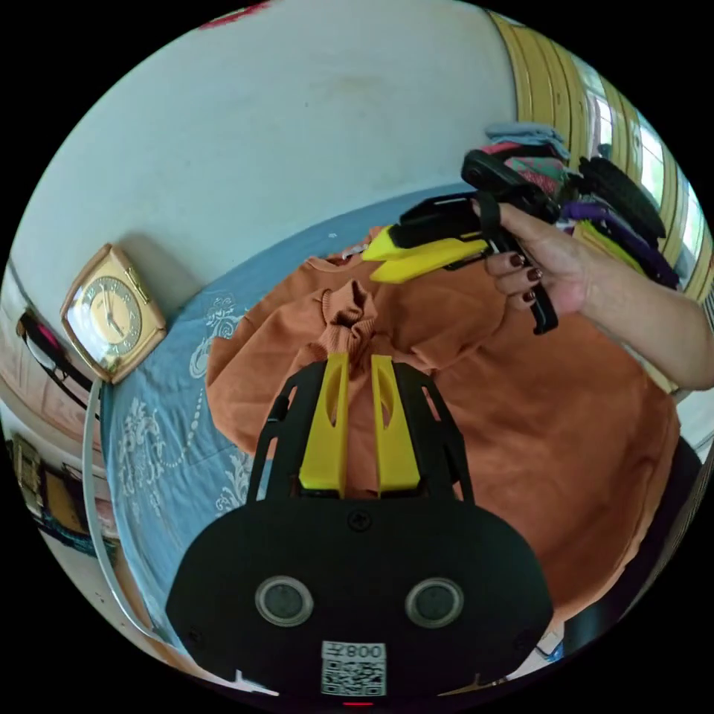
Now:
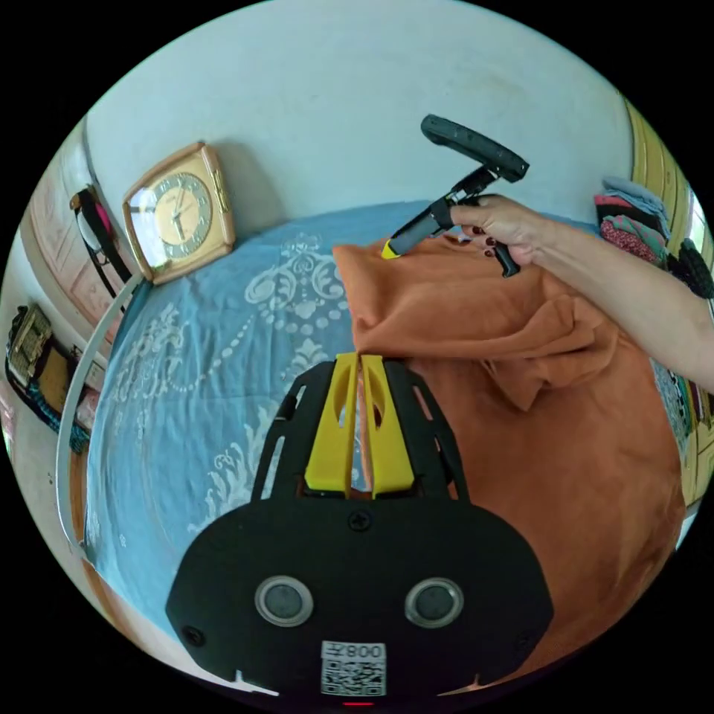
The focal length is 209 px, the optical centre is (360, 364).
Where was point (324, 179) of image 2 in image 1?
[220, 241]
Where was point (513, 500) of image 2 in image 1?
hidden
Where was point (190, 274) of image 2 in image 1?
[139, 365]
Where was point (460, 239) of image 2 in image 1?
[342, 257]
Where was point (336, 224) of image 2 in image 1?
[242, 281]
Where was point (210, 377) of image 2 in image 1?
[190, 448]
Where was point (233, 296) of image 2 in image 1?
[182, 376]
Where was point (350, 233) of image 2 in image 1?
[254, 286]
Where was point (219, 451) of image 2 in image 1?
[217, 497]
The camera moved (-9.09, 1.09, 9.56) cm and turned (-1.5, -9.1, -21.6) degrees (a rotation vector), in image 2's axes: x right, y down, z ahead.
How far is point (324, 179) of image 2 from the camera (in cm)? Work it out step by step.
In image 1: (220, 241)
Lens distortion: too large to triangulate
Depth by eye: about 51.0 cm
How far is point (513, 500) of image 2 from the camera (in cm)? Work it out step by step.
In image 1: hidden, so can't triangulate
Depth by eye: about 16.1 cm
